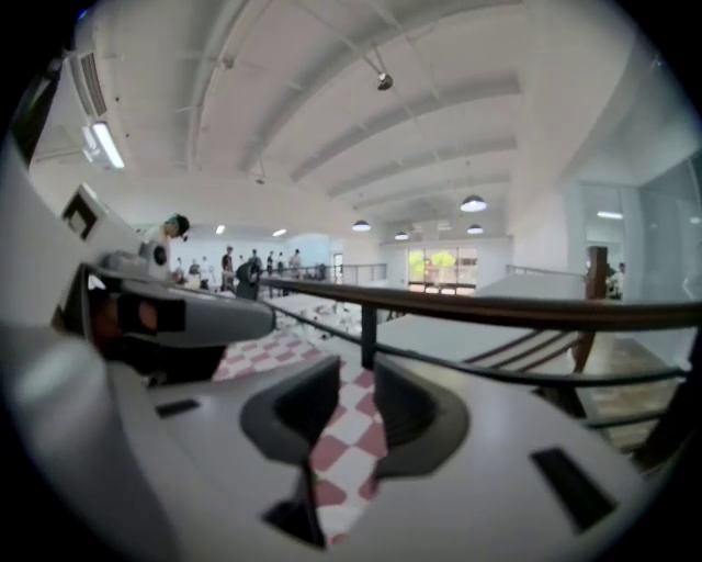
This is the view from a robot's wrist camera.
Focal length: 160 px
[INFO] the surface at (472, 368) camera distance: 0.41 m
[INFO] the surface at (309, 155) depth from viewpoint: 3.45 m
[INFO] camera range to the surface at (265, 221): 4.14 m
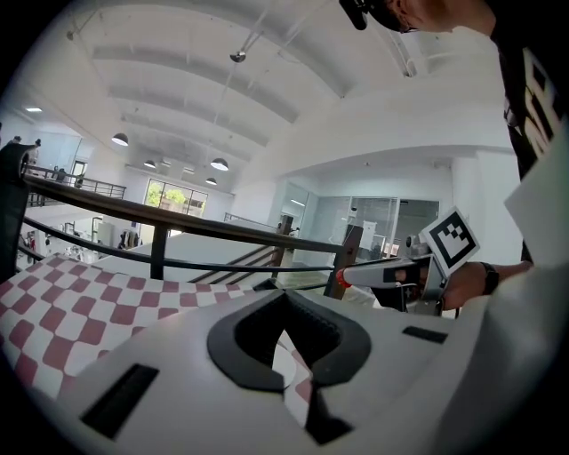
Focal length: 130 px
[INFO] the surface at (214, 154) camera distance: 4.68 m
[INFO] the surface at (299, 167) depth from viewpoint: 2.45 m
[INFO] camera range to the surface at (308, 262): 4.16 m
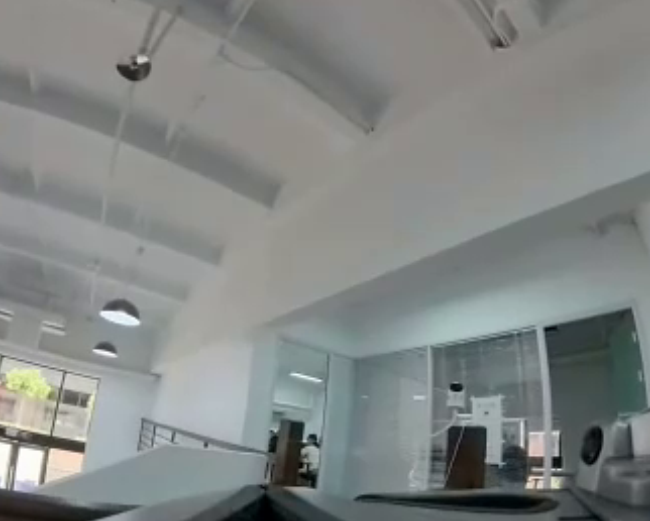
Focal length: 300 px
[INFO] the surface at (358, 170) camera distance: 2.65 m
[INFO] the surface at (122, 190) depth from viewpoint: 3.35 m
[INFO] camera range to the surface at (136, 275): 4.56 m
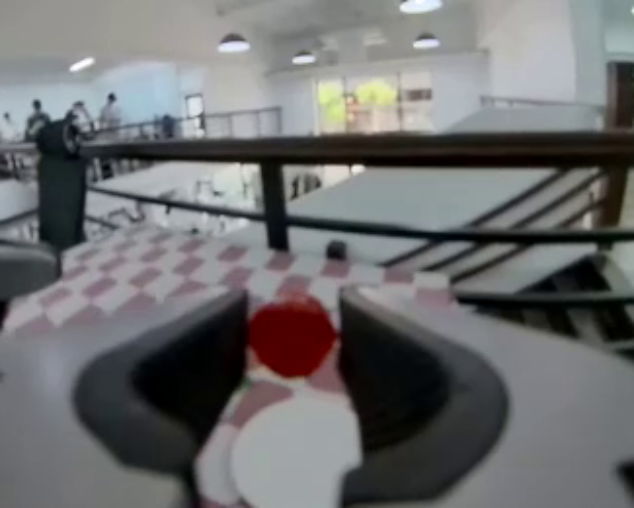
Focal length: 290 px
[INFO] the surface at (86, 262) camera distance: 0.70 m
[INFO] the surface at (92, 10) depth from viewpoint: 2.58 m
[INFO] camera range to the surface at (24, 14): 1.91 m
